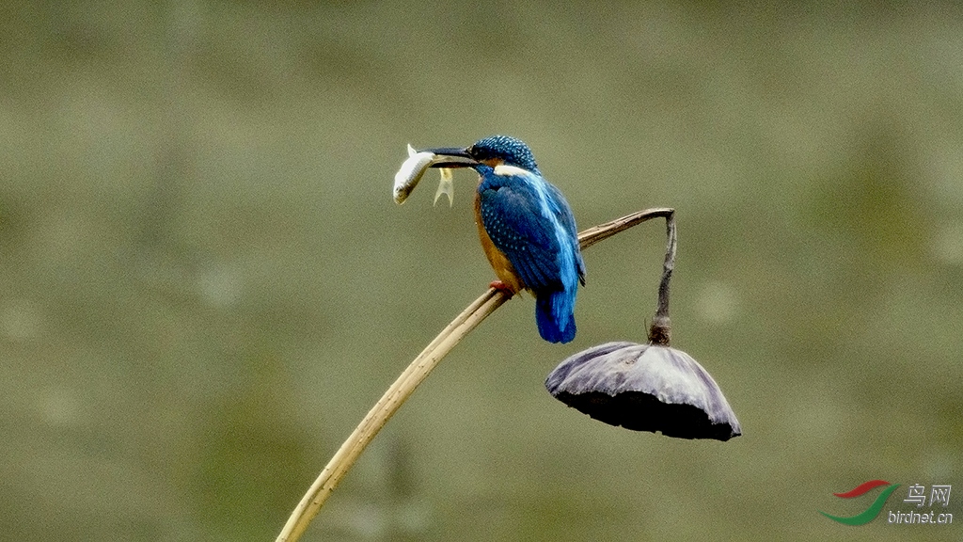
Q: Quick one: the kingfisher nearer the lens than the bent stem at pixel [427, 368]?
[A] Yes
[B] No
A: B
Q: What distance separates point [562, 245] from the camera?
[A] 62.5in
[B] 37.7in
A: B
Q: If I'm looking through this camera, how far away is point [503, 179]?
[A] 19.1in
[B] 39.1in
A: B
Q: Guess how far point [560, 274] is from the lens.
[A] 37.3in
[B] 14.7in
[C] 59.3in
[D] 23.4in
A: A
Q: Give me the depth of point [493, 188].
[A] 62.5in
[B] 39.1in
[C] 99.9in
[D] 159.7in
A: B
